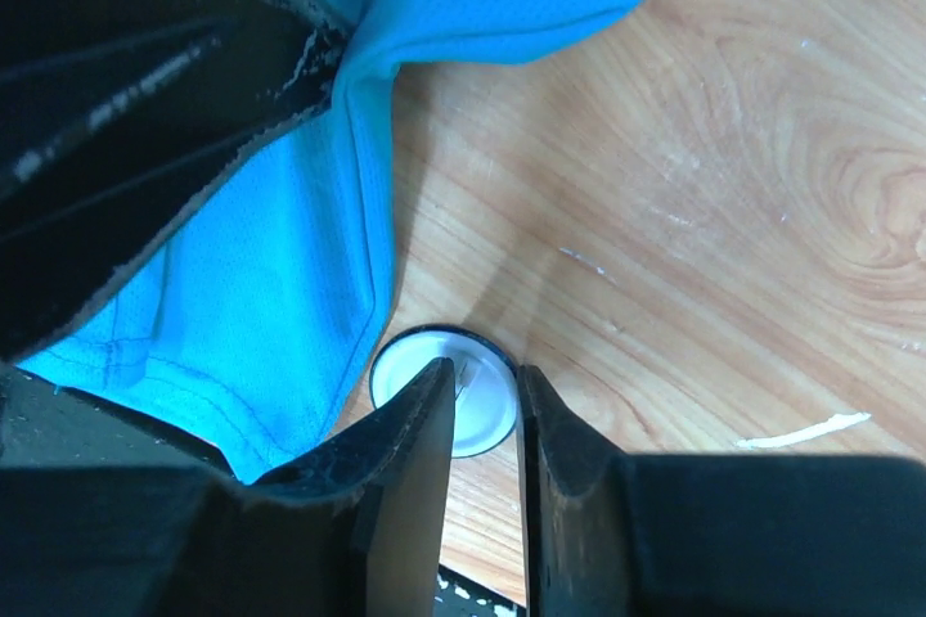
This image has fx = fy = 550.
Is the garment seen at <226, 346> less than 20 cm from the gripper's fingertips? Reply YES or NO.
YES

